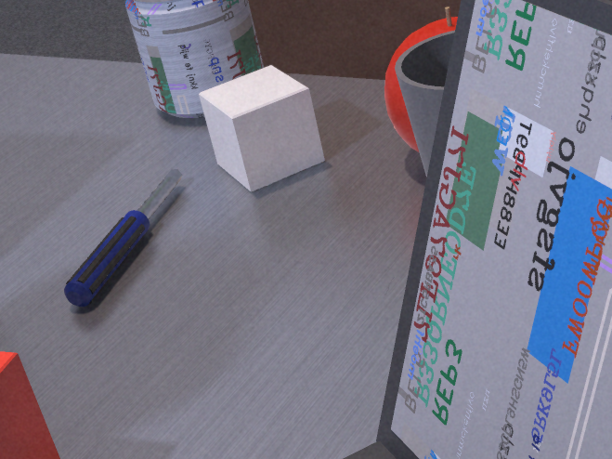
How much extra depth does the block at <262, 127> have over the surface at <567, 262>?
31.7 cm.
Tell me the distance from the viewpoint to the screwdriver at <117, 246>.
64.8 cm.
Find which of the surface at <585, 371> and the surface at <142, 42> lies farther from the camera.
The surface at <142, 42>.
